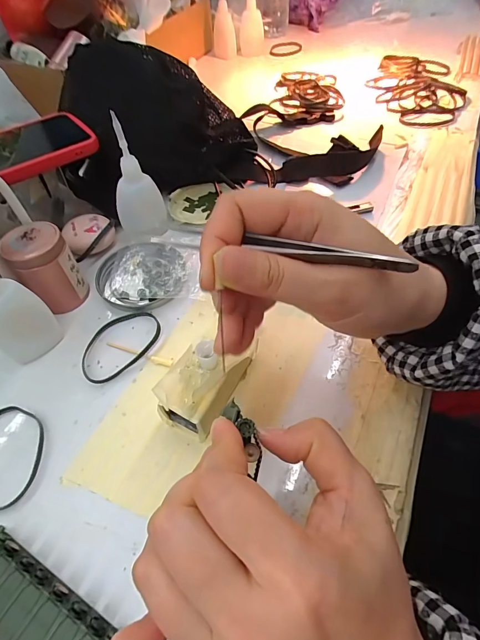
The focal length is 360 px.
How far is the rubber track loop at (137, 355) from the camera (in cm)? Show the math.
Edges: (82, 373), (156, 318)
True size: about 7.4 cm
Size in the image = sqrt((156 - 82)^2 + (373 - 318)^2) = 92 px
Depth = focal length * true size / size in the image = 360 * 7.4 / 92 = 29.0 cm
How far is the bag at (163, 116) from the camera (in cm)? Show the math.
Edges: (64, 172), (266, 173)
True size: about 21.4 cm
Size in the image = sqrt((266 - 64)^2 + (173 - 172)^2) = 202 px
Depth = focal length * true size / size in the image = 360 * 21.4 / 202 = 38.1 cm
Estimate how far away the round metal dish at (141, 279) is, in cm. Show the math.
Edges: (95, 276), (187, 276)
True size: about 8.3 cm
Size in the image = 187 - 95 = 92 px
Depth = focal length * true size / size in the image = 360 * 8.3 / 92 = 32.5 cm
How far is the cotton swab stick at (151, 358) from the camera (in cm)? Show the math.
Edges: (107, 345), (173, 363)
True size: about 5.4 cm
Size in the image = sqrt((173 - 107)^2 + (363 - 345)^2) = 68 px
Depth = focal length * true size / size in the image = 360 * 5.4 / 68 = 28.6 cm
